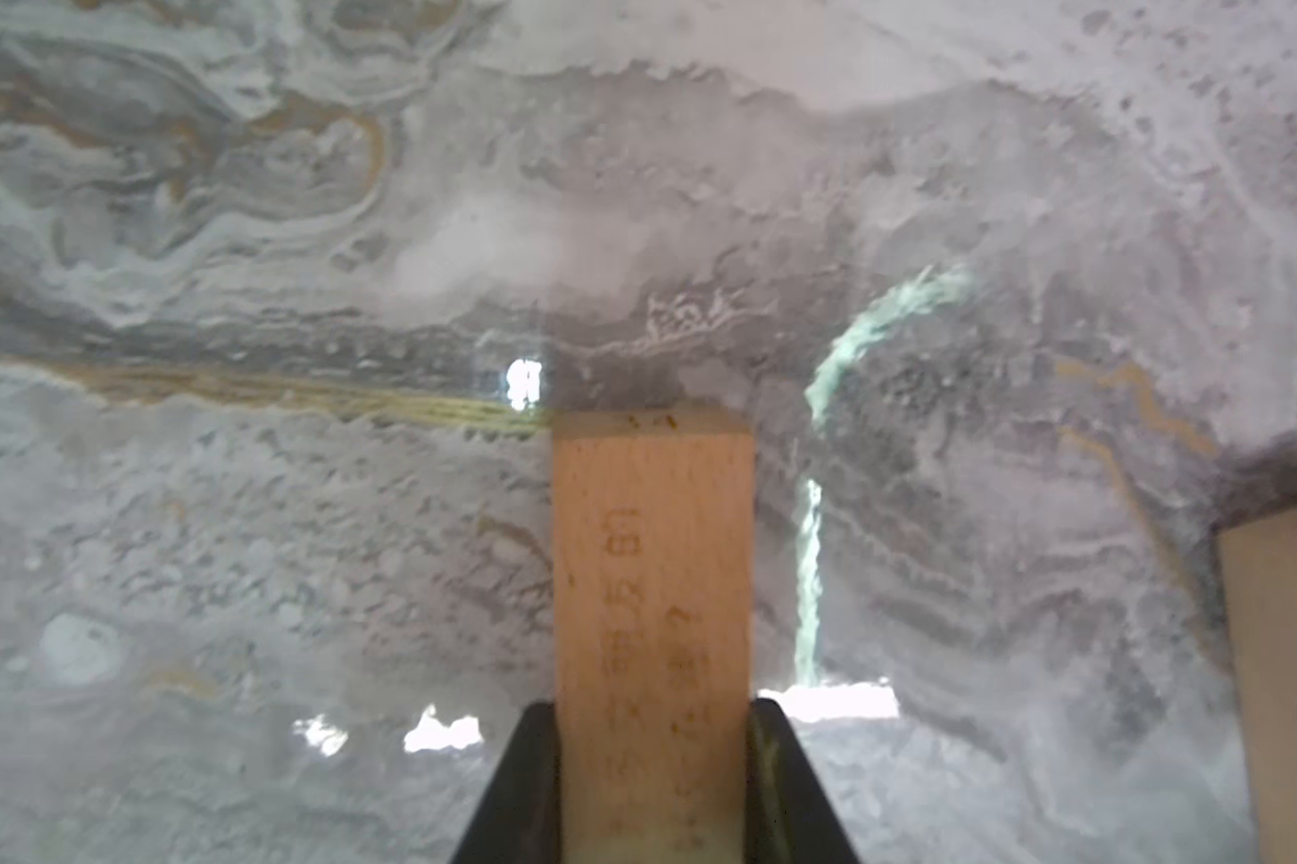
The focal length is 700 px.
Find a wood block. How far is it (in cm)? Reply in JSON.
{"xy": [651, 475], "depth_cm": 8.2}
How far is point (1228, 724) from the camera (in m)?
0.111
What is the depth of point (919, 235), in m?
0.098
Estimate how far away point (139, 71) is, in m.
0.090
